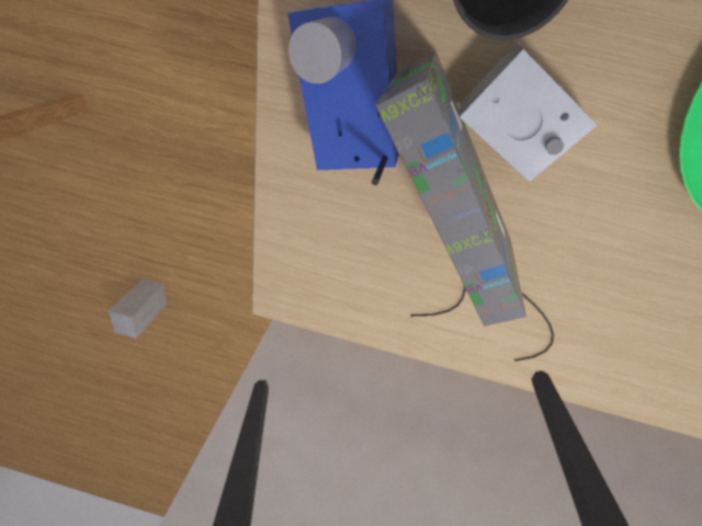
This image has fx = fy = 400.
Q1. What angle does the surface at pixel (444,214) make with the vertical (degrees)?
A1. 90°

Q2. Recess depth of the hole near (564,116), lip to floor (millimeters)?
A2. 7 mm

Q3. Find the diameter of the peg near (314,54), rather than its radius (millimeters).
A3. 38 mm

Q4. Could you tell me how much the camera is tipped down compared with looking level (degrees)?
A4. 53°

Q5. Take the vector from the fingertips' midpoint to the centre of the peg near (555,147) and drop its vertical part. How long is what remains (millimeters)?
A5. 100 mm

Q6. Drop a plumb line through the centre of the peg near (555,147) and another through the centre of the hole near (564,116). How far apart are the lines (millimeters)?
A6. 23 mm

